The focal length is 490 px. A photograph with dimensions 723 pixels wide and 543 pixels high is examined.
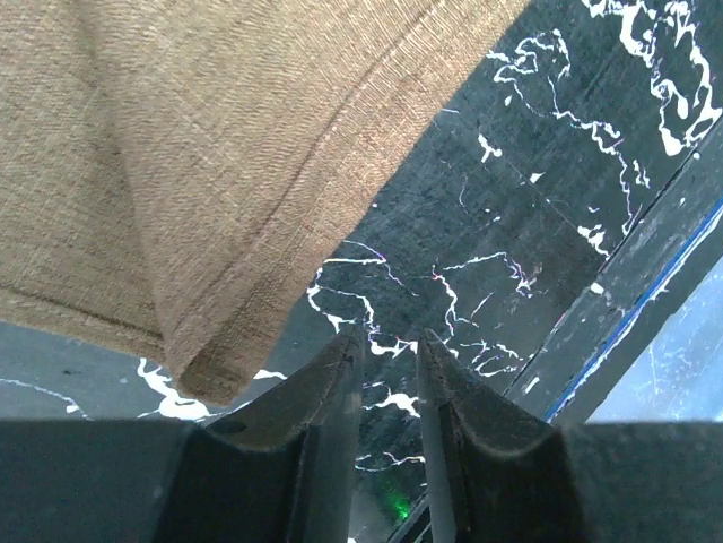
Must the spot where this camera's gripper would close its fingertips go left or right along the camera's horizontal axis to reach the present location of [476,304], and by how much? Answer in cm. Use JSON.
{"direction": "right", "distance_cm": 5.0}

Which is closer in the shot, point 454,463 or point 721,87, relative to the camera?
point 454,463

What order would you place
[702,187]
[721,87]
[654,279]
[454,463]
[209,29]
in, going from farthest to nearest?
[654,279]
[702,187]
[721,87]
[209,29]
[454,463]

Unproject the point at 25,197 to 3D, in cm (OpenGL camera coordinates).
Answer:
(-8.8, 1.9, -13.3)

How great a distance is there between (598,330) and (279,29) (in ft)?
0.93

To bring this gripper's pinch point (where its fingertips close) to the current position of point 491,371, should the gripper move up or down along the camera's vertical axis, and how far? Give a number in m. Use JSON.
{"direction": "down", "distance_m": 0.040}

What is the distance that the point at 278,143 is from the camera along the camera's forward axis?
0.445 feet

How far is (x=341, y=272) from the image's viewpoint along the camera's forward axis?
0.645 ft

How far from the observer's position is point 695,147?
0.26m

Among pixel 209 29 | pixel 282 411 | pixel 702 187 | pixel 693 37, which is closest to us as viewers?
pixel 282 411

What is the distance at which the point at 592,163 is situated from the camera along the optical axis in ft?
0.76

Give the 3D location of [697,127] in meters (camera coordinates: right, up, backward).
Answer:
(0.186, 0.080, -0.256)

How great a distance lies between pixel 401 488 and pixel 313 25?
0.27 metres

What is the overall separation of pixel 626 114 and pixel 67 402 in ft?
0.86

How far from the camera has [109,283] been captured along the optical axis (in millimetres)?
153

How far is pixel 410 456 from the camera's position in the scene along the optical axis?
28.8 centimetres

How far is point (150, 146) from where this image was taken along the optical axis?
122 millimetres

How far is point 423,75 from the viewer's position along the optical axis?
0.15m

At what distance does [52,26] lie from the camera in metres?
0.12

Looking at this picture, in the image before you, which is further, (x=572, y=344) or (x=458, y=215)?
(x=572, y=344)

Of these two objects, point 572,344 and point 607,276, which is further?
point 572,344

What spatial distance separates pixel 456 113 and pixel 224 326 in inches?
4.48

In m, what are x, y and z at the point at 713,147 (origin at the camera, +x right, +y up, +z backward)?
(0.208, 0.073, -0.273)

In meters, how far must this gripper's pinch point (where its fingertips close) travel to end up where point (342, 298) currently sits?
0.06

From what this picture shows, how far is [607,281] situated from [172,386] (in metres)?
0.25

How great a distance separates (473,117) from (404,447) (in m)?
0.19

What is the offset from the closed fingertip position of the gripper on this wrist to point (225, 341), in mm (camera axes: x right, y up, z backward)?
(-48, -1, 1)
